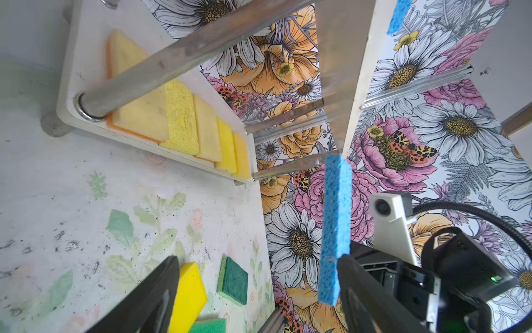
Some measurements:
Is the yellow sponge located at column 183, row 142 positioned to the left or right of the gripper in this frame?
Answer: left
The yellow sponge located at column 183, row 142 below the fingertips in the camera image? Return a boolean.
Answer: false
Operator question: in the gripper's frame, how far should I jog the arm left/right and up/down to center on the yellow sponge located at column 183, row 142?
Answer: 12.2 cm to the left, 2.2 cm down
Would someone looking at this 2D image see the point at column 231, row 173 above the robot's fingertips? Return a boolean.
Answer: true
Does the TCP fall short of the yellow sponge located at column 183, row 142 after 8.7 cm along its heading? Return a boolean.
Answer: true
